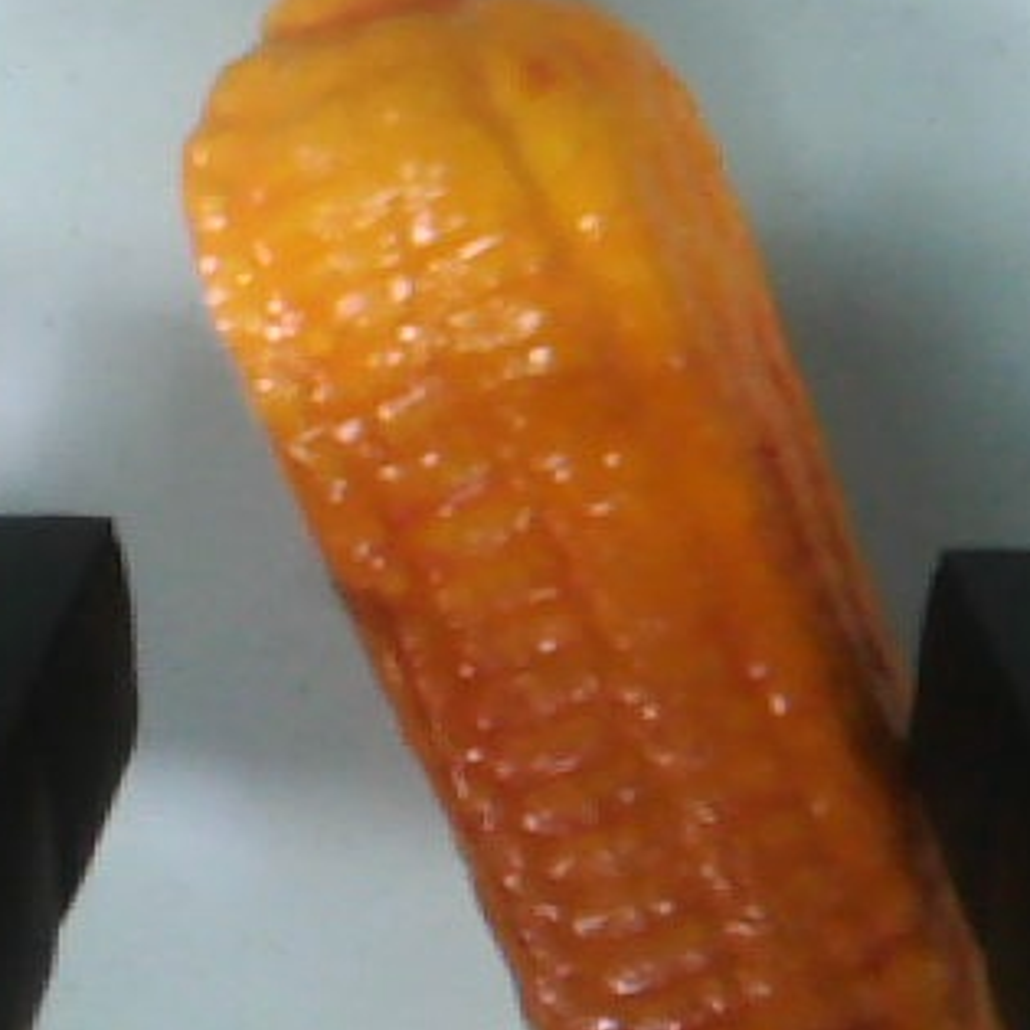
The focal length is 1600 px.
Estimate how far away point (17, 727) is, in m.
0.09
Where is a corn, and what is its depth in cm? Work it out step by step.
Position in the image: (564, 649)
Edges: (377, 675), (833, 487)
Size in pixels = √((833 − 377)² + (675 − 487)²) = 493 px
Real size ≈ 3.8 cm
Distance = focal length × real size / size in pixels = 1600 × 3.8 / 493 = 12.3 cm
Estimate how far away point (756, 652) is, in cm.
11.8
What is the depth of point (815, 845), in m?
0.12
